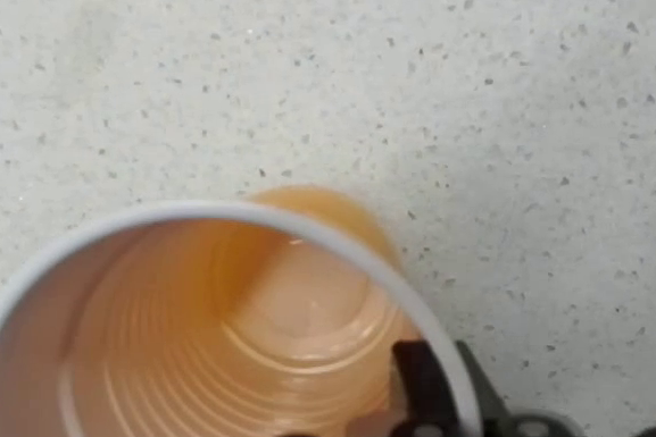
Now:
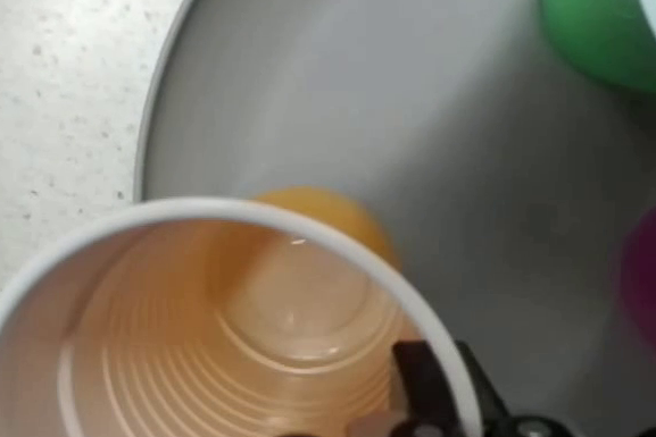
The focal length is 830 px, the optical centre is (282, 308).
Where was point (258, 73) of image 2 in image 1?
out of view
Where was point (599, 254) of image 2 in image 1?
out of view
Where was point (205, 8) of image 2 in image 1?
out of view
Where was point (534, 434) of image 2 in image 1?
on the gripper
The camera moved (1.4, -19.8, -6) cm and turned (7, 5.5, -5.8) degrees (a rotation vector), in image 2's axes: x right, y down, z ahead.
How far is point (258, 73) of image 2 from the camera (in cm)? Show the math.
In image 1: out of view, so can't triangulate
Estimated depth ≈ 25.9 cm
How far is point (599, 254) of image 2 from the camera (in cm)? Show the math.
In image 1: out of view, so can't triangulate
Estimated depth ≈ 27.2 cm
